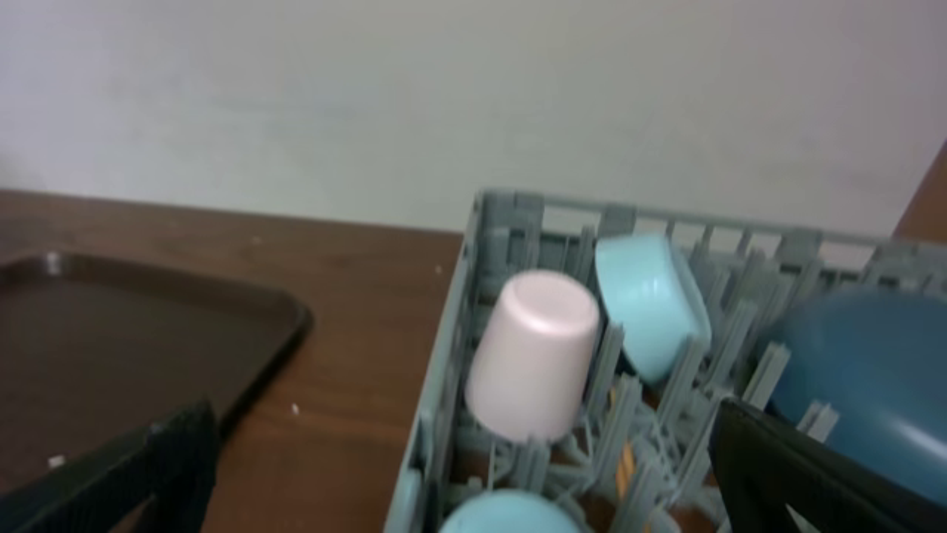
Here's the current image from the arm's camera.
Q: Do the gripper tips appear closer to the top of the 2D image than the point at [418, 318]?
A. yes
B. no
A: B.
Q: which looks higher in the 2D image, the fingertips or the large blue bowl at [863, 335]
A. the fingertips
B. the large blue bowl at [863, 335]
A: B.
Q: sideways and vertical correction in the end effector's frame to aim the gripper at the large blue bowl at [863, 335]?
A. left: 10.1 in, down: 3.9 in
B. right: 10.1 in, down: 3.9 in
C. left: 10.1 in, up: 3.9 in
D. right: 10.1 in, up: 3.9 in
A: B.
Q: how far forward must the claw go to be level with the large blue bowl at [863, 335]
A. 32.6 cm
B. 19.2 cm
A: B.
